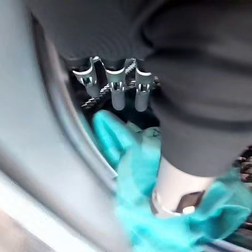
(1) I'd like to know which is nearer the camera: the spot at pixel [147, 39] or the spot at pixel [28, 46].
[1] the spot at pixel [147, 39]
[2] the spot at pixel [28, 46]
Solution: [1]
(2) Of the spot at pixel [62, 97] and the spot at pixel [197, 164], which sits deeper in the scene?
[1] the spot at pixel [197, 164]
[2] the spot at pixel [62, 97]
Solution: [2]
(3) Could you estimate how far the spot at pixel [153, 99] is from the camera?
[1] 8 centimetres
[2] 5 centimetres
[3] 12 centimetres
[4] 3 centimetres
Solution: [1]
(4) How much distance separates the camera from the spot at pixel [241, 110]?
[1] 9 centimetres
[2] 5 centimetres
[3] 17 centimetres
[4] 3 centimetres
Solution: [2]
(5) Give the depth of the spot at pixel [48, 25] relative to the camera.
[1] 7 centimetres
[2] 12 centimetres
Solution: [1]
(6) How much is the distance from the spot at pixel [197, 164] to the spot at pixel [48, 25]?
[1] 13 centimetres
[2] 9 centimetres
Solution: [2]
(7) Estimate the distance that separates the spot at pixel [153, 99] and the spot at pixel [241, 110].
[1] 3 centimetres
[2] 12 centimetres
[3] 7 centimetres
[4] 2 centimetres
Solution: [1]
(8) The spot at pixel [147, 39] from the spot at pixel [62, 97], distance?
[1] 20 centimetres
[2] 13 centimetres
Solution: [2]
